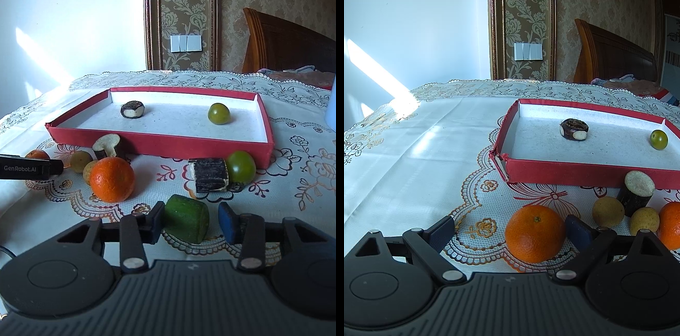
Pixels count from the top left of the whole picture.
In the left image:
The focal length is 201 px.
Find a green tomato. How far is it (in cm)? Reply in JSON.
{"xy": [241, 166], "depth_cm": 18.2}
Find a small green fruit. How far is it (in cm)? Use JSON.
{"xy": [218, 113], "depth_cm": 29.0}
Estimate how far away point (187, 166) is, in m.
0.23
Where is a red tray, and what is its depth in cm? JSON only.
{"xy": [160, 144], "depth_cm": 22.4}
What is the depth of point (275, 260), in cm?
12.5
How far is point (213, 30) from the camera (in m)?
0.93
